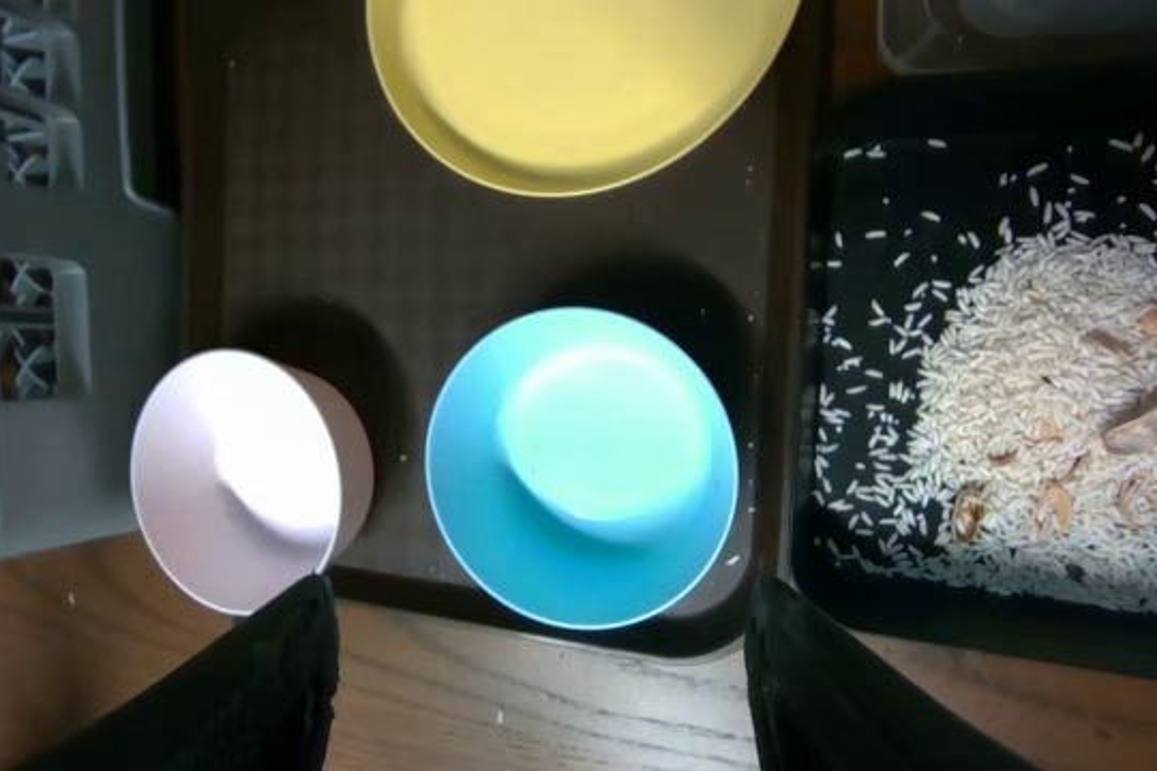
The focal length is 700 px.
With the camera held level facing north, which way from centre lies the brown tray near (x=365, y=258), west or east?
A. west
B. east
A
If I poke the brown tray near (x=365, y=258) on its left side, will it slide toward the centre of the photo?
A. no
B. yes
B
